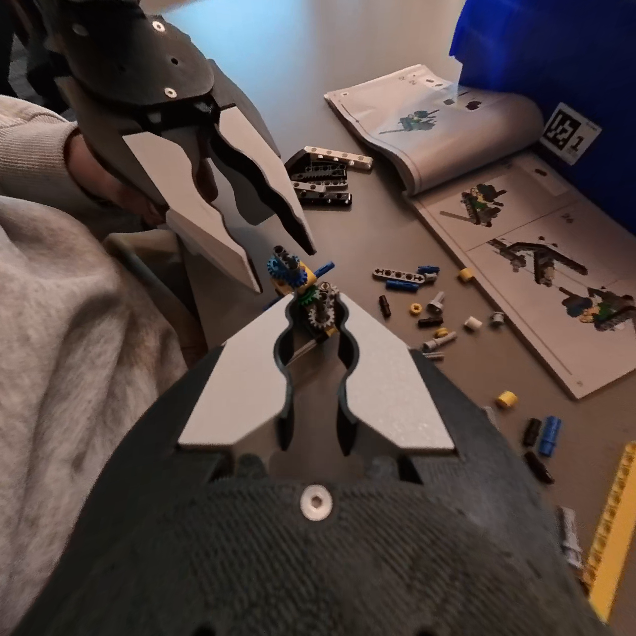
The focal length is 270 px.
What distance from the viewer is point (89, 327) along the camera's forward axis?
0.144 metres

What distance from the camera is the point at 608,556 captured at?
0.130m

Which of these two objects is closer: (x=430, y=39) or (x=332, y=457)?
(x=332, y=457)

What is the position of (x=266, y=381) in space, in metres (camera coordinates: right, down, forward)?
(-0.015, 0.019, 0.080)

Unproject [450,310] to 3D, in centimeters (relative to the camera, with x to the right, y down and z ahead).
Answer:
(9.7, -0.6, 19.5)

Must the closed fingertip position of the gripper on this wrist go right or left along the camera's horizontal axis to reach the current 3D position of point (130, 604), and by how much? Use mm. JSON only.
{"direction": "left", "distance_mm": 27}

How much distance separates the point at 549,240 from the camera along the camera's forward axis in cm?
20.7

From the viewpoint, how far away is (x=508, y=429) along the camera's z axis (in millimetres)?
162

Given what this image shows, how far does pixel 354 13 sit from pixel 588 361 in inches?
20.51

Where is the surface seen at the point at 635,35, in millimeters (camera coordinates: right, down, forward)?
(189, -168, 159)

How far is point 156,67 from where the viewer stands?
0.475 feet

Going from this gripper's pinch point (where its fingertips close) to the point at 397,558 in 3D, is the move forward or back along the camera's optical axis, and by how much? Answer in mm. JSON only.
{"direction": "back", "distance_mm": 109}

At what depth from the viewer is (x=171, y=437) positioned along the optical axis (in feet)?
0.213

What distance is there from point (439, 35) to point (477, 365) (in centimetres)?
42.9

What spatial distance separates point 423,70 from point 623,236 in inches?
10.74

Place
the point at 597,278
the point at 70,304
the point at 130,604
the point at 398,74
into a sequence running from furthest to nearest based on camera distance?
the point at 398,74 > the point at 597,278 > the point at 70,304 > the point at 130,604

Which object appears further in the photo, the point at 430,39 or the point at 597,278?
the point at 430,39

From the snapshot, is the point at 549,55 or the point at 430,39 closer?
the point at 549,55

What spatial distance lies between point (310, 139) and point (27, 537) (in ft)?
1.125

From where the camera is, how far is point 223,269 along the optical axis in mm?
155

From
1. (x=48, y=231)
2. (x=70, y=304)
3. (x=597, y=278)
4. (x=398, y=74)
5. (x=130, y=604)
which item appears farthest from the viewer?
(x=398, y=74)

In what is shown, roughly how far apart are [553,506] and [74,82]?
32.7 centimetres

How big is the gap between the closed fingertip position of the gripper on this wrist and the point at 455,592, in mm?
127

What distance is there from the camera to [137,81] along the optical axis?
0.138 m

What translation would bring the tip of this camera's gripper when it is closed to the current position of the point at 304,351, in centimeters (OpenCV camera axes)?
(-0.8, 3.6, 1.8)

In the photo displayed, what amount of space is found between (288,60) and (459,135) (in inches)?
10.56

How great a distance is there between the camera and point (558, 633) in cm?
3.7
